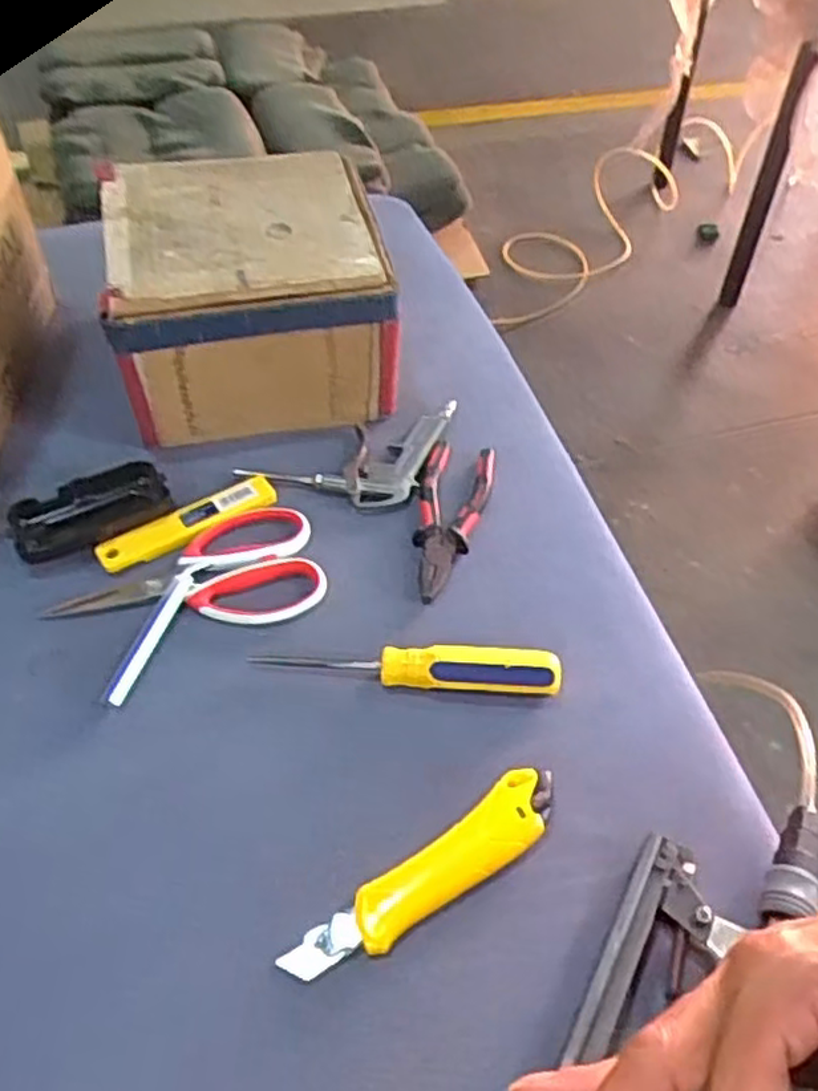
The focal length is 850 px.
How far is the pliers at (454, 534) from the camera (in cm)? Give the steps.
Edges: (492, 448), (425, 604)
True size across the line of sight: about 12.7 cm
Apparent size = sqrt((492 - 425)^2 + (604 - 448)^2) = 170 px
Distance from the camera = focal length * true size / apparent size = 850 * 12.7 / 170 = 63.5 cm
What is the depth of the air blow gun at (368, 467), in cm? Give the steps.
Edges: (233, 474), (457, 402)
True size across the line of sight: about 19.0 cm
Apparent size = sqrt((457 - 233)^2 + (474 - 402)^2) = 235 px
Distance from the camera = focal length * true size / apparent size = 850 * 19.0 / 235 = 68.7 cm
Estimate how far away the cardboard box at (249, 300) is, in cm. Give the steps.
Edges: (98, 302), (398, 302)
True size across the line of sight: about 25.2 cm
Apparent size = 398 - 98 = 300 px
Distance from the camera = focal length * true size / apparent size = 850 * 25.2 / 300 = 71.4 cm
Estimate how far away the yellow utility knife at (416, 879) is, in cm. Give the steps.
Edges: (298, 981), (553, 782)
True size across the line of sight: about 17.7 cm
Apparent size = sqrt((553 - 298)^2 + (981 - 782)^2) = 323 px
Distance from the camera = focal length * true size / apparent size = 850 * 17.7 / 323 = 46.6 cm
